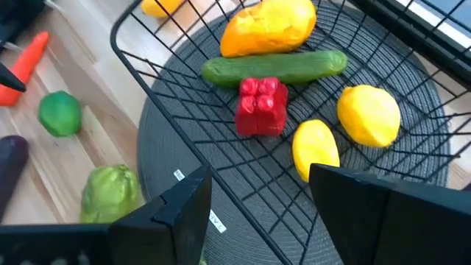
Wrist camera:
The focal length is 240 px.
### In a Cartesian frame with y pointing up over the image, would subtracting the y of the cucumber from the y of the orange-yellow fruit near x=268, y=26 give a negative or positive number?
positive

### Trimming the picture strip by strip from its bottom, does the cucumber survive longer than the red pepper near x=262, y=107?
yes

